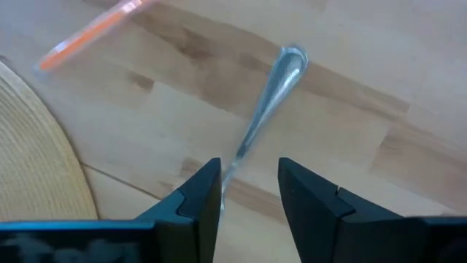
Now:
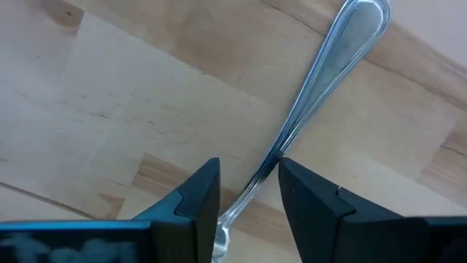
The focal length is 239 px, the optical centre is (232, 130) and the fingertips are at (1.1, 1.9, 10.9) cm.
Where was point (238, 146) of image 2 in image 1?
[234, 147]
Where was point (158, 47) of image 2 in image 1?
[193, 95]
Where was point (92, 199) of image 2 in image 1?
[154, 184]
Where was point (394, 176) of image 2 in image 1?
[350, 168]
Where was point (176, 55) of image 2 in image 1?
[203, 99]
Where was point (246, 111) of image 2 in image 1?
[238, 126]
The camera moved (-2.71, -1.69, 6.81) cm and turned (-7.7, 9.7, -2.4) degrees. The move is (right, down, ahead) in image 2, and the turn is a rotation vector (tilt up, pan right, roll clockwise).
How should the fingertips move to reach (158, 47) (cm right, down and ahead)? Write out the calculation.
Same point in image 1: (193, 95)
Lens distortion: small
Without the rotation = (193, 95) rotated by (7.7, -9.7, 2.4) degrees = (150, 56)
Shift in y = 56 - 47 = 9 px, too small to triangulate
Depth by eye ≈ 9.8 cm
Right of the camera = (x - centre x) · depth / focal length = (158 - 232) · 9.8 / 239 = -3.0 cm
Down from the camera = (y - centre y) · depth / focal length = (47 - 130) · 9.8 / 239 = -3.4 cm
From the fingertips = (right, down, depth) - fingertips = (-3.0, -3.4, 9.8) - (1.1, 1.9, 10.9) = (-4.1, -5.3, -1.1) cm
Between the fingers? no
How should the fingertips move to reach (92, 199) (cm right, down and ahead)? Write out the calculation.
Same point in image 1: (154, 184)
Lens distortion: small
Without the rotation = (154, 184) rotated by (7.7, -9.7, 2.4) degrees = (107, 149)
Shift in y = 149 - 199 = -50 px
Pixels from centre = 149 - 130 = 19 px
Depth = (focal length · move down - pixels from centre · move ahead) / shift = (239 · (-1.69) - 19 · 6.81) / (-50) = (-403.91 - 129.39) / (-50) = -533.3 / (-50) = 10.7 cm
Right of the camera ≈ -6.4 cm
Down from the camera ≈ 3.2 cm
From the fingertips = (right, down, depth) - fingertips = (-6.4, 3.2, 10.7) - (1.1, 1.9, 10.9) = (-7.5, 1.3, -0.2) cm
Between the fingers? no
